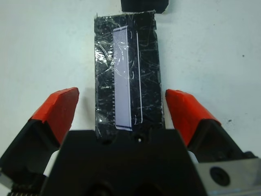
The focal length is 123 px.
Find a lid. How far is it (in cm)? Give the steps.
Pixel: (127, 74)
Opposite edges: (95, 78), (159, 72)
Size in pixels = √((159 - 95)² + (78 - 72)²) = 64 px
True size ≈ 5.4 cm
Depth = focal length · true size / size in pixels = 123 · 5.4 / 64 = 10.4 cm
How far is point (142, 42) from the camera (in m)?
0.102
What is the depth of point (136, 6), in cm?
12.8
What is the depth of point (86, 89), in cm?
13.9
